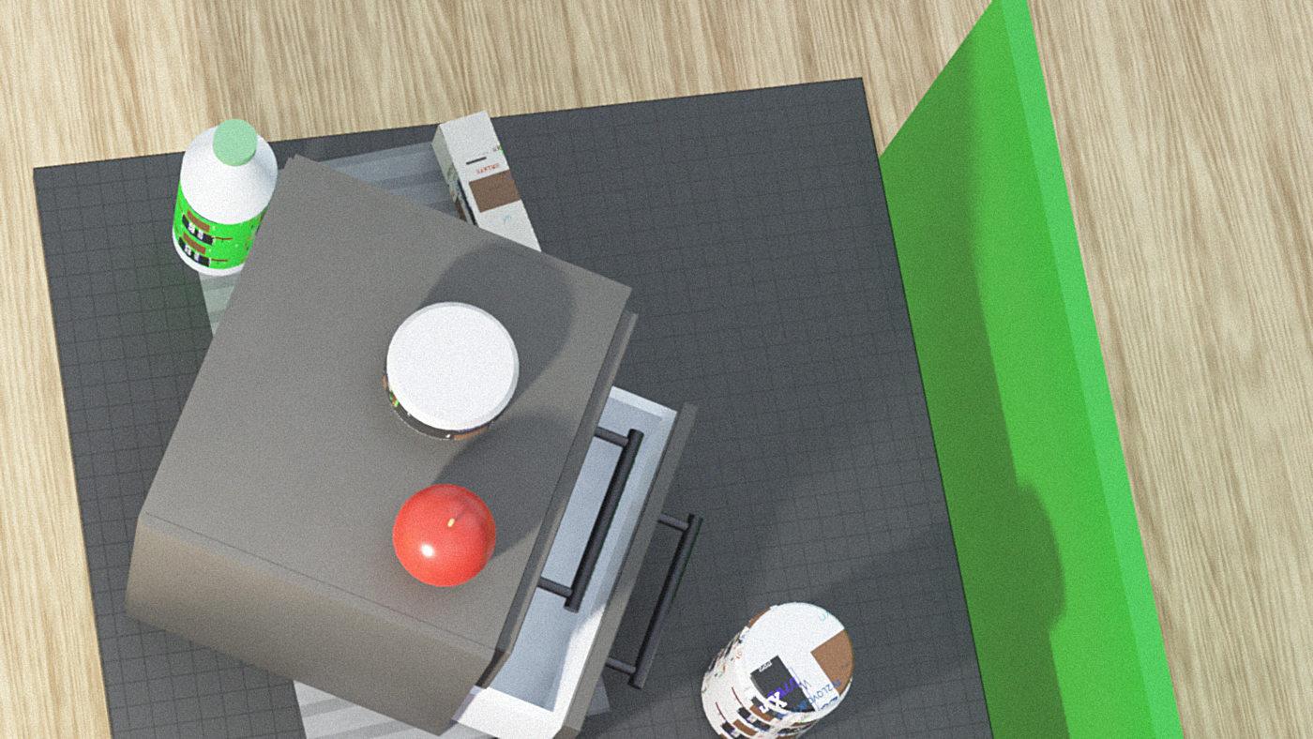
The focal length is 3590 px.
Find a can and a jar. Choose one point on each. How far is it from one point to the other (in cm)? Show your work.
Can: at (450, 370), depth: about 230.4 cm
Jar: at (778, 674), depth: about 246.3 cm
Gap in the image plane: about 30.0 cm
Depth gap = 246.3 - 230.4 = 15.9 cm
Distance = sqrt(gap in the image plane^2 + depth gap^2) = sqrt(30.0^2 + 15.9^2) = 34.0 cm
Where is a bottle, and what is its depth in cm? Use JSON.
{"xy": [222, 197], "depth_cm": 247.4}
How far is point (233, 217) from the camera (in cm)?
249.3
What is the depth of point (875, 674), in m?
2.630
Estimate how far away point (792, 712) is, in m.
2.461
